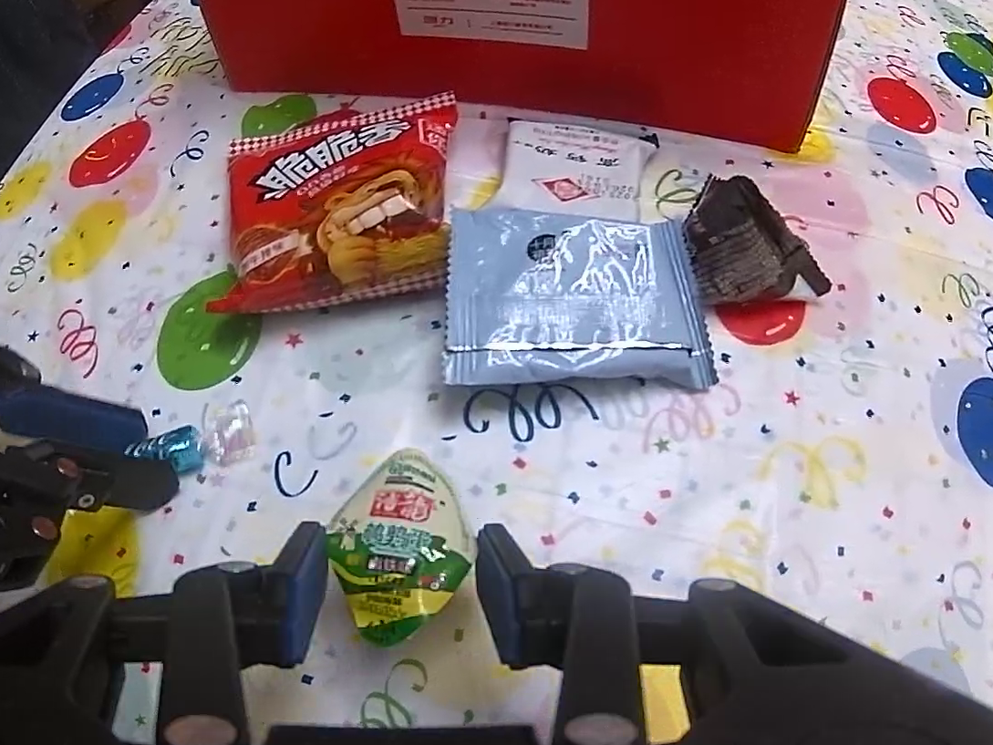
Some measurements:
Please state whether the red chip bag at (337, 205) is down or up from the green-and-white egg-shaped snack packet at (401, 563) in the image frame.
Up.
quick one: does the green-and-white egg-shaped snack packet at (401, 563) move right or left to get to the grey-blue packet at (573, 306)?
Right.
What displacement of the candy at (171, 446), in camera-frame left/right, up/down and forward/back, would make it coincide with the dark brown packet at (747, 243)?
Right: 18.8 cm, up: 6.6 cm, back: 1.5 cm.
To put the open red box at (509, 15) at the red chip bag at (337, 205), which way in the frame must it move? Answer with up or down.
Down.
Relative to where the open red box at (509, 15) is, is the green-and-white egg-shaped snack packet at (401, 563) closer to the lens or farther from it?
Closer.
Is the green-and-white egg-shaped snack packet at (401, 563) narrow enough for the robot's fingers, which open to 8 cm? Reply YES or NO.
YES.
